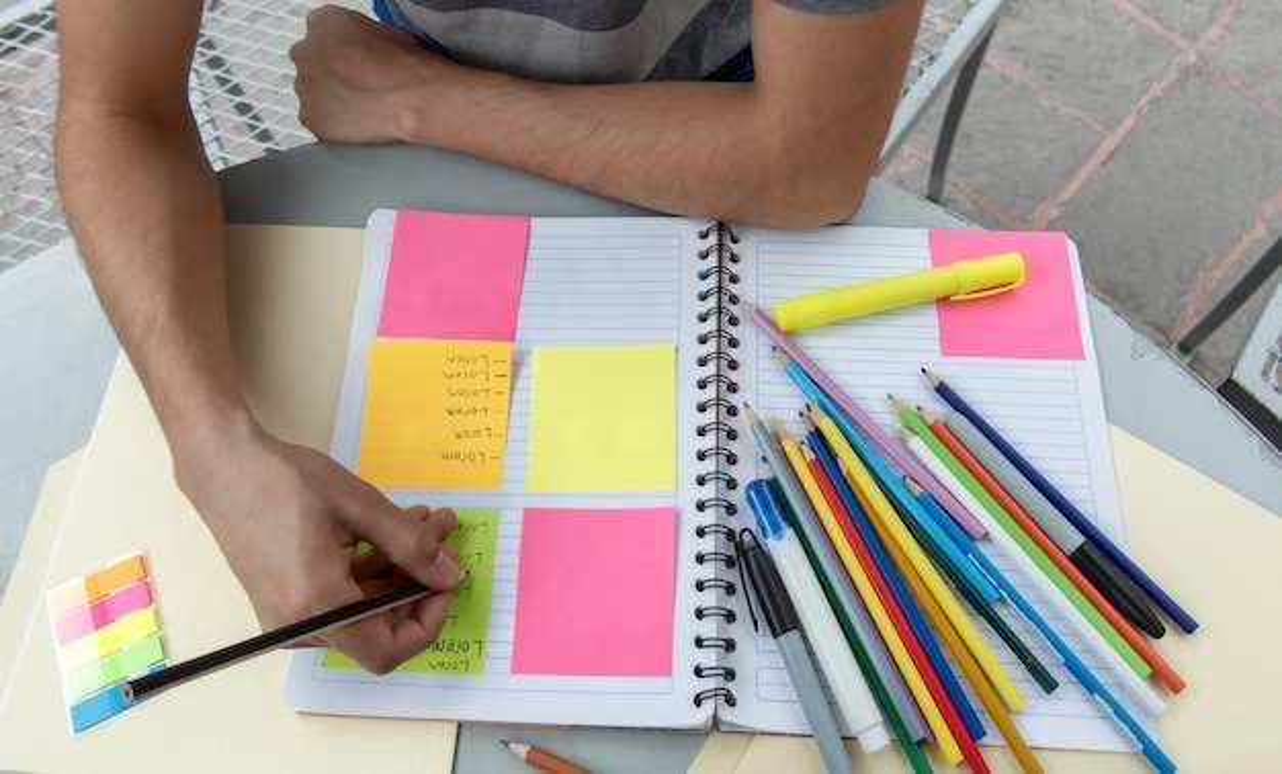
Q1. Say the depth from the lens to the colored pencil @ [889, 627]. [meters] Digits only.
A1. 0.707

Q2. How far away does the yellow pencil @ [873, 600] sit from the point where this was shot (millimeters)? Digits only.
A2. 712

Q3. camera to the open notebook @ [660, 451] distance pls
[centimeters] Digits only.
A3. 77.0

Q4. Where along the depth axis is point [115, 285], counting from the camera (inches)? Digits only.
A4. 31.5

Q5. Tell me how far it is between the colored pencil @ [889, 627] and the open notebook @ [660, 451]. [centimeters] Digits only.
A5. 14.6

